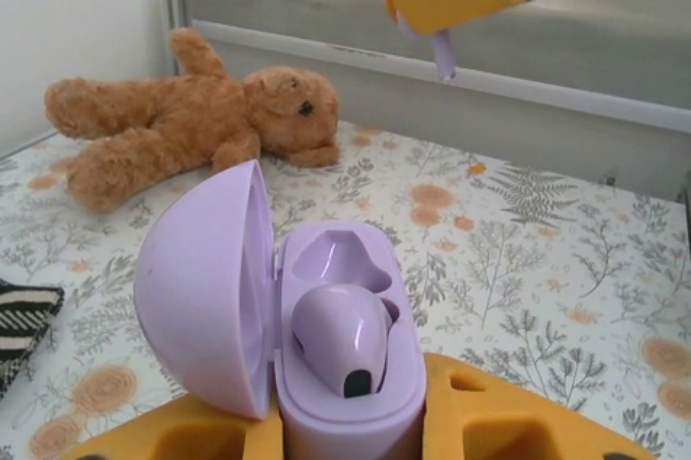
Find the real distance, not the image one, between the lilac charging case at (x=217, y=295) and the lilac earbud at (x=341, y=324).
~0.017 metres
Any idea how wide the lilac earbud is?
~0.012 metres
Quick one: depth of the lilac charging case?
~0.068 metres
